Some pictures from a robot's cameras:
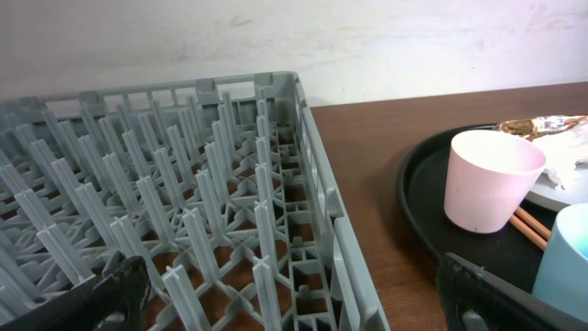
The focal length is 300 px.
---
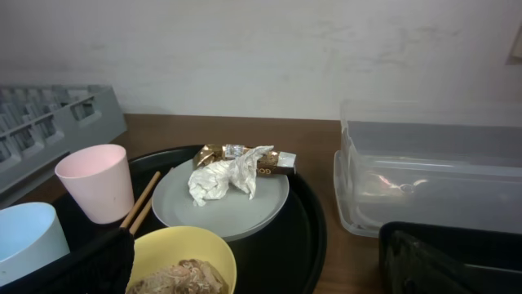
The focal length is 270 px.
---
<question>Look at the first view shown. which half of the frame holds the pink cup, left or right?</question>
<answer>right</answer>
